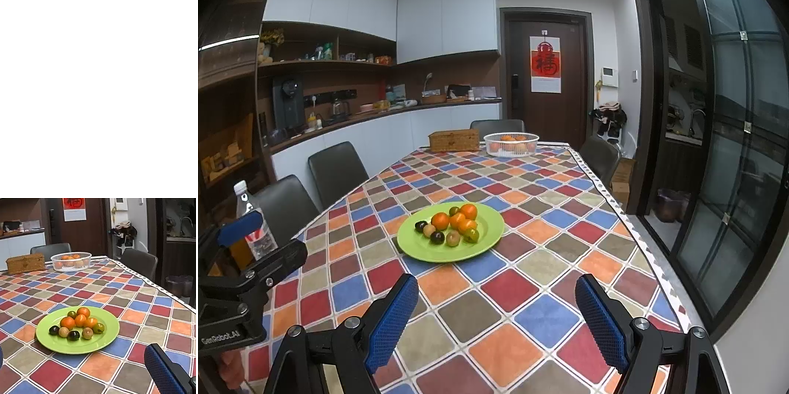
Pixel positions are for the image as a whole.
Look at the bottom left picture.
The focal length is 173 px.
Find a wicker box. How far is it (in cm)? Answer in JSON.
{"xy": [25, 263], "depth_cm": 109.5}
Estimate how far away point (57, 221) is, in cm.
243.2
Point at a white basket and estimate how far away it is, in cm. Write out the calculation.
Pixel: (70, 262)
Endpoints: (52, 263), (90, 260)
Size in pixels = √((90 - 52)² + (263 - 260)²) = 38 px
True size ≈ 23.6 cm
Depth = focal length × true size / size in pixels = 173 × 23.6 / 38 = 107.4 cm
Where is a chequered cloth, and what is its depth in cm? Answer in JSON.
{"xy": [47, 374], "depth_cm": 33.2}
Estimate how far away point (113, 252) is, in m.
2.542
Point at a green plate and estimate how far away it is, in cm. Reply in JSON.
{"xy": [103, 343], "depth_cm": 38.5}
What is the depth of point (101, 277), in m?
0.890
